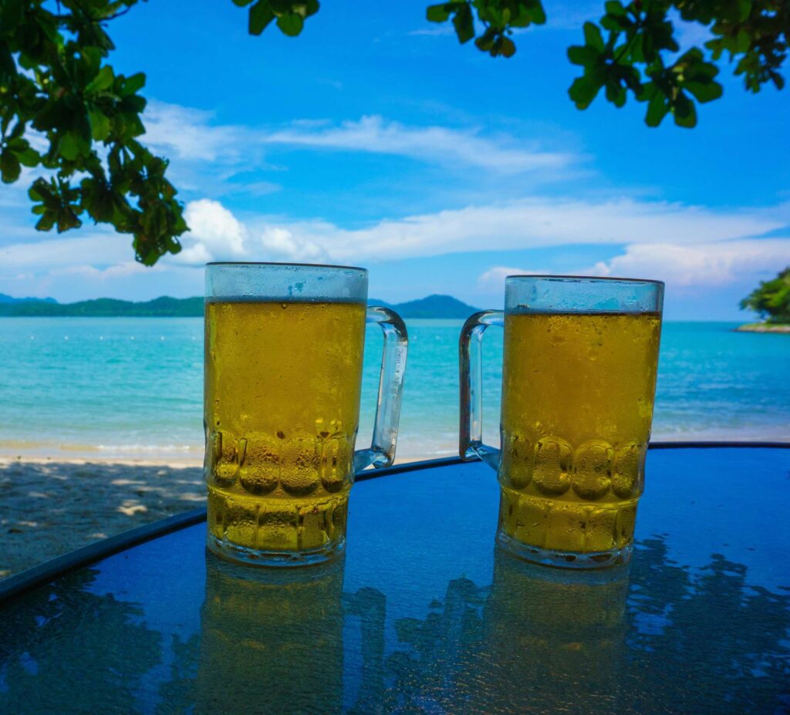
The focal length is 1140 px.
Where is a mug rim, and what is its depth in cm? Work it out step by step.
Position in the image: (288, 265)
Opposite edges: (205, 264), (366, 268)
Size in pixels = √((366 - 205)² + (268 - 264)²) = 161 px
True size ≈ 7.9 cm
Depth = focal length · true size / size in pixels = 1140 · 7.9 / 161 = 55.9 cm
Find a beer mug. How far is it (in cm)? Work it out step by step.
Position in the image: (289, 405)
Opposite edges: (277, 564), (303, 265)
Size in pixels = √((303 - 277)² + (564 - 265)²) = 300 px
True size ≈ 15.1 cm
Depth = focal length · true size / size in pixels = 1140 · 15.1 / 300 = 57.4 cm
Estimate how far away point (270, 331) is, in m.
0.566
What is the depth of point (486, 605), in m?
0.522
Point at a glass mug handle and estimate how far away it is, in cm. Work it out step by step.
Position in the image: (386, 391)
Opposite edges: (377, 465), (393, 311)
Size in pixels = √((393 - 377)² + (465 - 311)²) = 155 px
True size ≈ 8.4 cm
Depth = focal length · true size / size in pixels = 1140 · 8.4 / 155 = 61.8 cm
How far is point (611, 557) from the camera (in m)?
0.587
